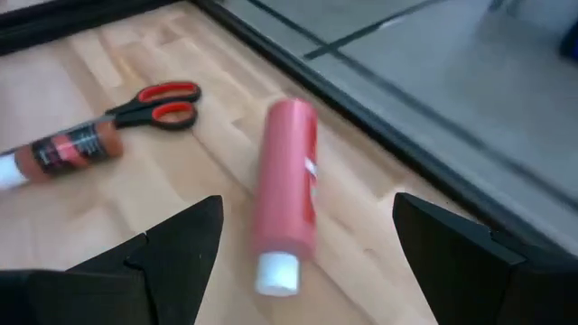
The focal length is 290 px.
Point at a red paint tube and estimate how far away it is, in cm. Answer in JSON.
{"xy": [284, 229], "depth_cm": 19.6}
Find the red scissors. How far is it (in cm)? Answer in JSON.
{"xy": [165, 99], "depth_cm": 32.3}
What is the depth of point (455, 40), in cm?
183.5
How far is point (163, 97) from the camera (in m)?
0.324
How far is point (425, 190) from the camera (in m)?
0.281
